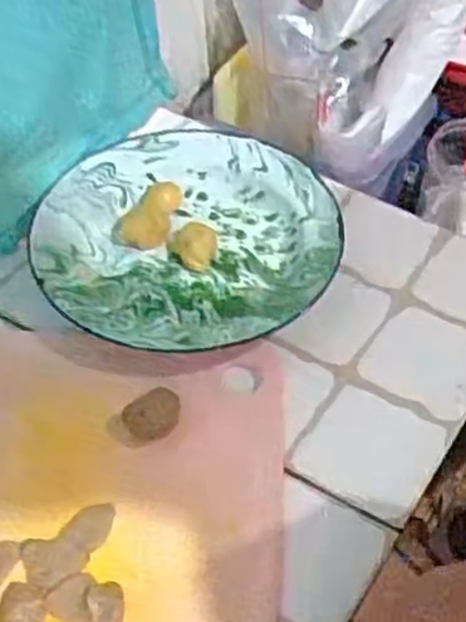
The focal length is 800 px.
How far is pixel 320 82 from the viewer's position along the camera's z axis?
27.57 inches

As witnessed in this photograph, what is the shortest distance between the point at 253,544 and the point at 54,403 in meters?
0.155

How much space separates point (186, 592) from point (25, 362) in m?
0.189

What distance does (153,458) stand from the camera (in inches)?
19.02

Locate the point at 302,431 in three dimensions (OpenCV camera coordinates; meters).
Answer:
(0.044, 0.076, 0.498)

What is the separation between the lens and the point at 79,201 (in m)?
0.606

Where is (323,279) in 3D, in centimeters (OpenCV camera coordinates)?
(6.1, -2.1, 53.5)

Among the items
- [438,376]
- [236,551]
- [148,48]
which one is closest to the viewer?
[236,551]

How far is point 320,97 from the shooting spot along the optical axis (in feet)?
2.295

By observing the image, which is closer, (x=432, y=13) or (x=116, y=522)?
(x=116, y=522)

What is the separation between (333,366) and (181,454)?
12.2 cm

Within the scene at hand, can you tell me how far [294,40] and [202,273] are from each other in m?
0.234

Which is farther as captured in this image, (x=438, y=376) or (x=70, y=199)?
(x=70, y=199)

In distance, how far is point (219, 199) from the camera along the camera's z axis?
2.076 feet

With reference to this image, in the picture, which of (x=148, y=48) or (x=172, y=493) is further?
(x=148, y=48)

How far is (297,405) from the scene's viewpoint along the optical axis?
507 millimetres

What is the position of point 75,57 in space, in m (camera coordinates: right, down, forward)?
(-0.111, -0.181, 0.618)

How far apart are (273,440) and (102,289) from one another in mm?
170

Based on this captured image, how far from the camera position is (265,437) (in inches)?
19.36

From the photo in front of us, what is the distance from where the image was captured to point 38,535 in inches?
17.97

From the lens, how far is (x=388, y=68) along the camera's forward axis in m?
0.739

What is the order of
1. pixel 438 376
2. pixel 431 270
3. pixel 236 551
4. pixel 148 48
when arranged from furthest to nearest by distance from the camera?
pixel 148 48 → pixel 431 270 → pixel 438 376 → pixel 236 551

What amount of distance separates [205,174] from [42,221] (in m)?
0.129
